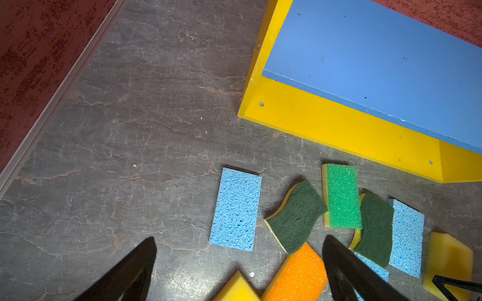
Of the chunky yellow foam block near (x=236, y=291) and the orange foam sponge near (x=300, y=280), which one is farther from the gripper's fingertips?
The orange foam sponge
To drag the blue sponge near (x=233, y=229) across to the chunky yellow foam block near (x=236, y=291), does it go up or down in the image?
Down
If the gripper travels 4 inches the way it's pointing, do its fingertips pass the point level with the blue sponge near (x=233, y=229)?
No
